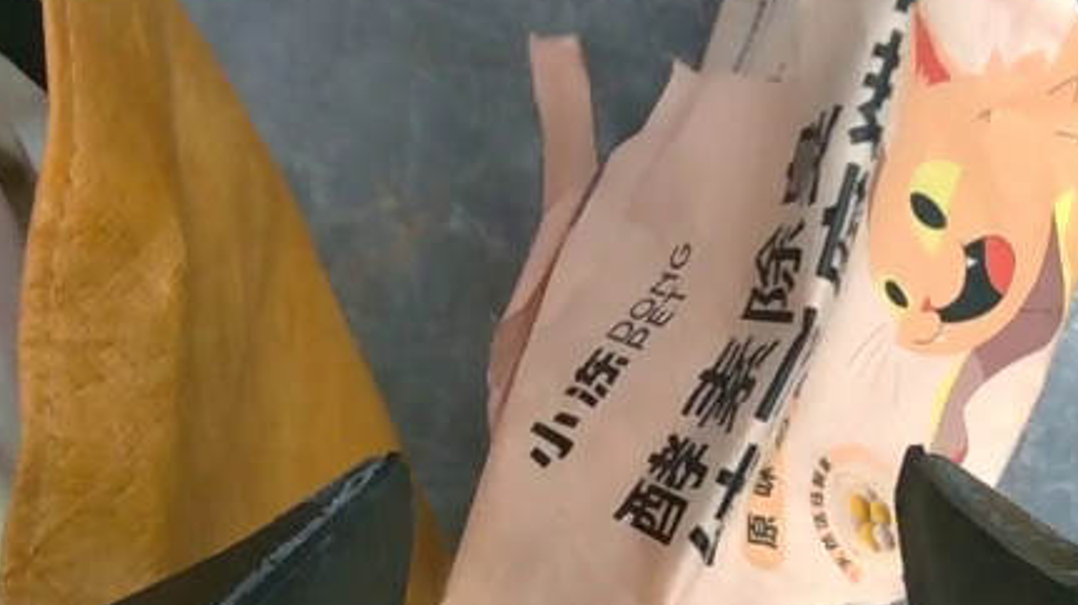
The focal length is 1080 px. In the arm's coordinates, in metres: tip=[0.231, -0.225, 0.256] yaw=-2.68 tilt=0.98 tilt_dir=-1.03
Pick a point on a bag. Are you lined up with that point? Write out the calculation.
Bag: pixel (794, 293)
Spot straight below the gripper: (702, 470)
Offset right in the picture ≈ 0.020 m
Offset up in the picture ≈ 0.037 m
Picture right, in the arm's axes = (cos(yaw), sin(yaw)) = (cos(-2.68), sin(-2.68)) = (-0.895, -0.445)
Picture up, in the arm's axes = (-sin(yaw), cos(yaw)) = (0.445, -0.895)
Move = offset right × picture right + offset up × picture up = 0.020 × (-0.895, -0.445) + 0.037 × (0.445, -0.895) = (-0.001, -0.042) m
Goal = tip + move = (0.231, -0.225) + (-0.001, -0.042) = (0.230, -0.267) m
Distance to move = √((-0.001)² + (-0.042)²) = 0.042 m
Lined up (within 0.02 m)? 0.042 ≥ 0.02, so no
